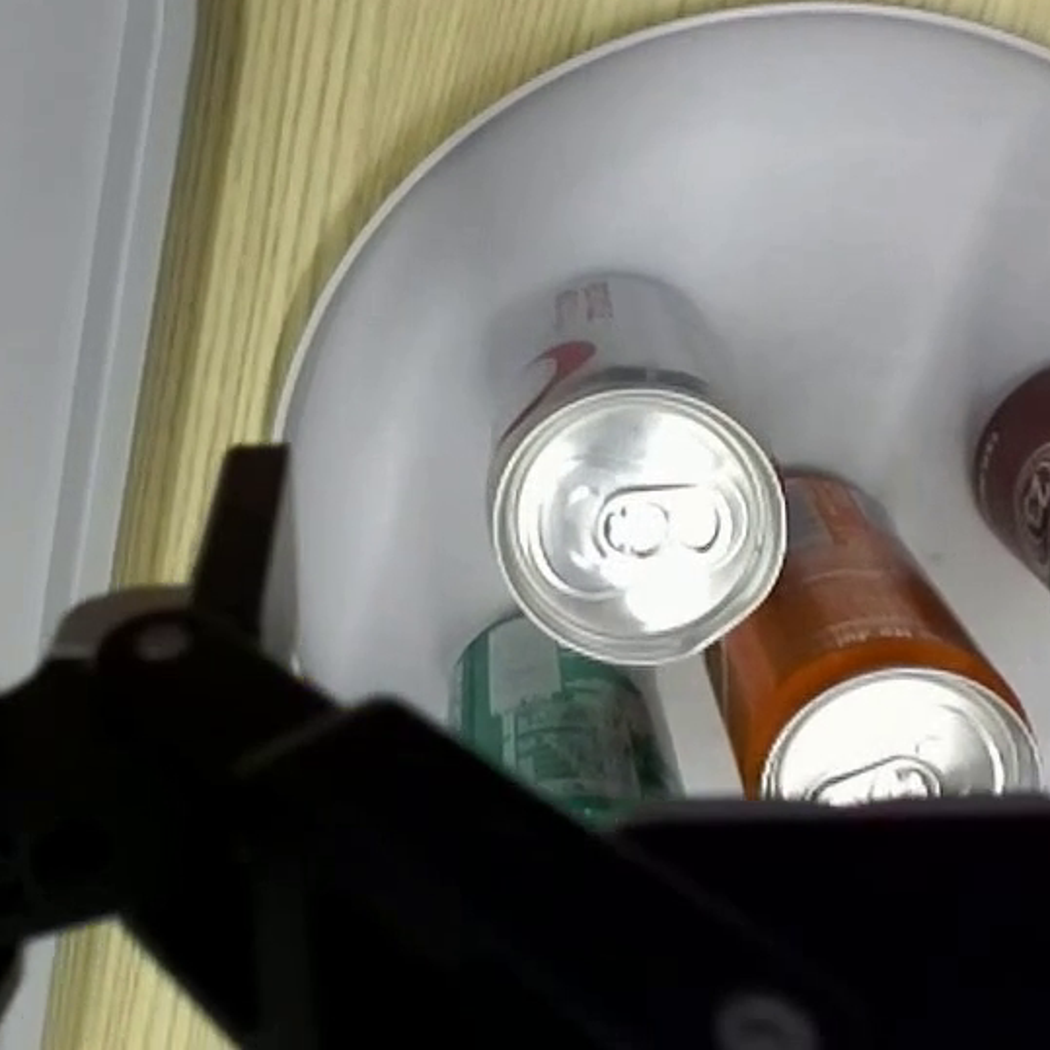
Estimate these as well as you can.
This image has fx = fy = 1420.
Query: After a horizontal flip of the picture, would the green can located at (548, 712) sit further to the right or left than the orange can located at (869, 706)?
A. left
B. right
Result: B. right
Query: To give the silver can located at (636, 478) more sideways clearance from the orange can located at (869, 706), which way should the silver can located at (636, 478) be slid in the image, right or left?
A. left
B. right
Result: A. left
